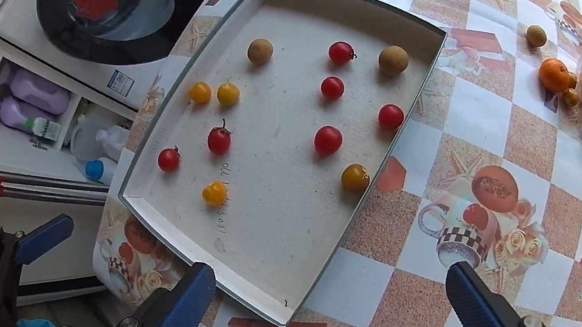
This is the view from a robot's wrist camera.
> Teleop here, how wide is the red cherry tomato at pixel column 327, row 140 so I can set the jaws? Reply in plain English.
About 2.3 cm across.
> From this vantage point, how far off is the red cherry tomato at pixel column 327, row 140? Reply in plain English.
It's roughly 21.9 cm from the lens.
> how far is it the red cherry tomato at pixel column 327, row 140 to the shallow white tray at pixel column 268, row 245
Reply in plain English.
I get 10.3 cm.
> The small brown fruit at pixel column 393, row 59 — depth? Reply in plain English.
That's 21.8 cm.
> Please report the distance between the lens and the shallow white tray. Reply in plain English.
Depth: 23.1 cm.
